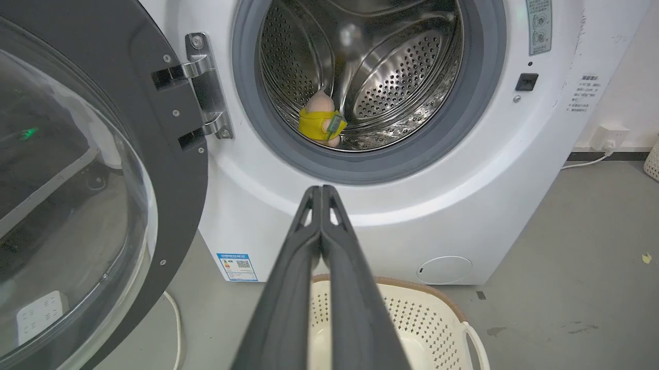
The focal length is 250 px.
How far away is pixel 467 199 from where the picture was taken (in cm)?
40.7

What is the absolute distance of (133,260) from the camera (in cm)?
23.5

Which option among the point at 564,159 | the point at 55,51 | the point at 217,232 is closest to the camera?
the point at 55,51

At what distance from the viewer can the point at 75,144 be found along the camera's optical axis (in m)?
0.224

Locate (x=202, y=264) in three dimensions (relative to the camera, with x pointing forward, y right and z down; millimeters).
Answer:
(678, -334, 235)

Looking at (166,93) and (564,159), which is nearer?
(166,93)

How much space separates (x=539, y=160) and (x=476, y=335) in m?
0.278

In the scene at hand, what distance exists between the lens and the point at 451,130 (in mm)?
361

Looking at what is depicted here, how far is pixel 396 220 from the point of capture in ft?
1.473

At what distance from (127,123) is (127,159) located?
0.038 metres

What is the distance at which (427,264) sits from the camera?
1.728 feet

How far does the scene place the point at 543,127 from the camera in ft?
1.069

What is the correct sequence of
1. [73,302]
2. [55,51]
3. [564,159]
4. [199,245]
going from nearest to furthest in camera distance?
[55,51], [73,302], [564,159], [199,245]

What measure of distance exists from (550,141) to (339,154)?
31.9 centimetres

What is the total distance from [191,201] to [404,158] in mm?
322

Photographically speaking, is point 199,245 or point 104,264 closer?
point 104,264

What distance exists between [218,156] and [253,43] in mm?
176

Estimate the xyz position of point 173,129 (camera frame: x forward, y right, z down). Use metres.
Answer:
(0.289, -0.176, -0.057)

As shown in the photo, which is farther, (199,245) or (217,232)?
(199,245)

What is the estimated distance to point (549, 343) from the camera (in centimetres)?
48.9

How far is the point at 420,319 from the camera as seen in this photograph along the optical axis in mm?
480

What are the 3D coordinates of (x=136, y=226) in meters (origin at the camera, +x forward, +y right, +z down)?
(0.269, -0.206, 0.053)

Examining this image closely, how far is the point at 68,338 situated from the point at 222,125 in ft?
0.932
